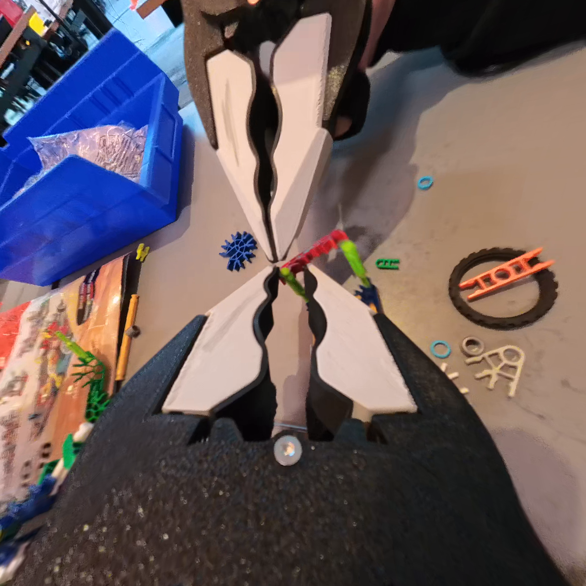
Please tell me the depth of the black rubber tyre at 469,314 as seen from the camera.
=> 131 mm
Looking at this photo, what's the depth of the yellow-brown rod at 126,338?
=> 241 mm
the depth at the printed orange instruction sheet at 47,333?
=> 305 mm
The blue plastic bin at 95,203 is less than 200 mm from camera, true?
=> No
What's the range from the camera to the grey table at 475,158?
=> 163 mm
